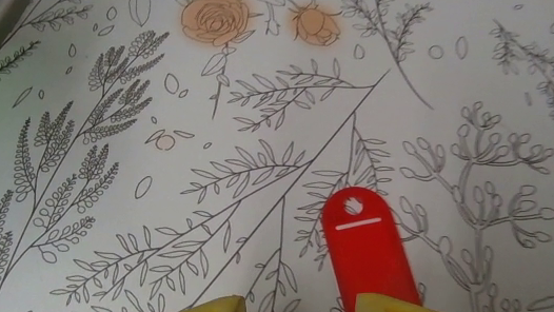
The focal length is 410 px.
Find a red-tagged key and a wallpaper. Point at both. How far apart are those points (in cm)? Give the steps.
Red-tagged key: pixel (370, 261), depth ≈ 11.9 cm
Wallpaper: pixel (213, 67), depth ≈ 15.0 cm
Offset across the image ≈ 8.1 cm
Depth offset = 15.0 − 11.9 = 3.1 cm
Straight-line distance = √(offset across the image² + depth offset²) = √(8.1² + 3.1²) = 8.7 cm
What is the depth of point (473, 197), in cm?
13.3
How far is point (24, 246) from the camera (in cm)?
11.9
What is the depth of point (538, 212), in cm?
13.2
